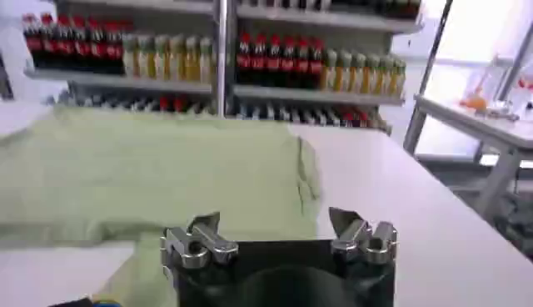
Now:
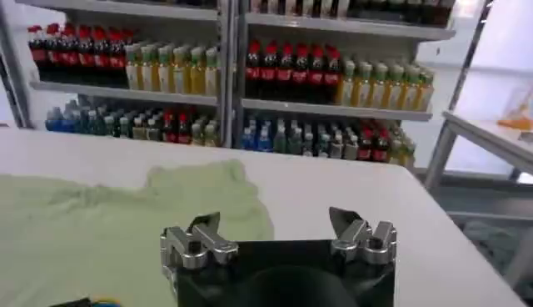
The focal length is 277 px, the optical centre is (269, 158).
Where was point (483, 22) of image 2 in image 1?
[445, 20]
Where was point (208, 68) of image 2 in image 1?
[202, 57]
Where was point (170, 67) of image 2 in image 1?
[166, 55]
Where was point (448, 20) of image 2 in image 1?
[417, 16]
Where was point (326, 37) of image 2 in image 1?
[310, 29]
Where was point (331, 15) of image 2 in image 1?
[316, 9]
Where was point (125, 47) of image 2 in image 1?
[121, 36]
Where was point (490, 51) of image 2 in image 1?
[452, 44]
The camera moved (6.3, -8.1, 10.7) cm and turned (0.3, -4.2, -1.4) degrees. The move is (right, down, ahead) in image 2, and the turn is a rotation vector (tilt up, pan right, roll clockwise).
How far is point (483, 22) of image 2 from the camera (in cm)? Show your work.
Match in image 1: (445, 20)
Lens distortion: small
With the camera's turn undone = (445, 20) rotated by (-0.3, 4.2, 1.4) degrees = (478, 19)
Shift in x = 478 - 483 = -5 px, too small to triangulate
Estimated depth ≈ 104.6 cm
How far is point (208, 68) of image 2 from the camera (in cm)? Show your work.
Match in image 1: (202, 57)
Lens distortion: small
With the camera's turn undone = (202, 57) rotated by (-0.3, 4.2, 1.4) degrees = (226, 59)
Shift in x = 226 - 208 = 18 px
Pixels from centre = 226 - 269 = -43 px
Depth = (focal length * move right - pixels from centre * move ahead) / shift = (277 * 6.3 - (-43) * 10.7) / 18 = (1745.1 - (-460.1)) / 18 = 2205.2 / 18 = 122.5 cm
